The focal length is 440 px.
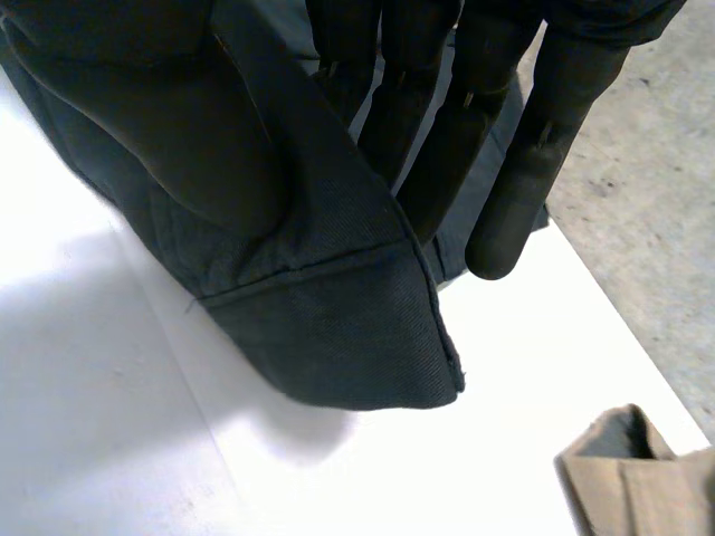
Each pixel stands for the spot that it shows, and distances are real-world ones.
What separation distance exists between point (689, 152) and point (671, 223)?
0.08 metres

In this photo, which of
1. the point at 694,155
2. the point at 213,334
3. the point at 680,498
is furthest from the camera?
the point at 694,155

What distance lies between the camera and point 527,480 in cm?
22.4

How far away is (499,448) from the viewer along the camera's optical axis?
0.733 ft

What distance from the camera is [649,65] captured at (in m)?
0.49

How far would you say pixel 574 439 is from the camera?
0.28 metres

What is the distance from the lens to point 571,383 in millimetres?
315

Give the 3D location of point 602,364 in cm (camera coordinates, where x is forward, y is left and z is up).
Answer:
(37.8, -21.6, -8.7)

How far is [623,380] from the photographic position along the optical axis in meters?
0.39

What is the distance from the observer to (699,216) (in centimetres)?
48.9

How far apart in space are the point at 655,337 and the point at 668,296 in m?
0.05

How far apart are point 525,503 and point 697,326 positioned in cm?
43.4

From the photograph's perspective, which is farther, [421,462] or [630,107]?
[630,107]

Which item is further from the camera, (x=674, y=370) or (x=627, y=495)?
(x=674, y=370)

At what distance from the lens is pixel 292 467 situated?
15.2cm

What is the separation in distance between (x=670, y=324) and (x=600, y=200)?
0.557 ft

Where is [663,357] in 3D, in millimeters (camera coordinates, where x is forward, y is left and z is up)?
(533, -378, -115)

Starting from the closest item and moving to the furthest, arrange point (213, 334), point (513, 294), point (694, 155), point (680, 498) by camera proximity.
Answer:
point (213, 334), point (680, 498), point (513, 294), point (694, 155)

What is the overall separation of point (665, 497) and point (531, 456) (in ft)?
0.21

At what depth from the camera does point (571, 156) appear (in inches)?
21.87

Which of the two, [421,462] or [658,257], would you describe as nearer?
[421,462]

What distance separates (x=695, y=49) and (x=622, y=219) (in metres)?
0.19

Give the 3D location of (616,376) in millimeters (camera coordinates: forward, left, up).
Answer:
(384, -231, -99)
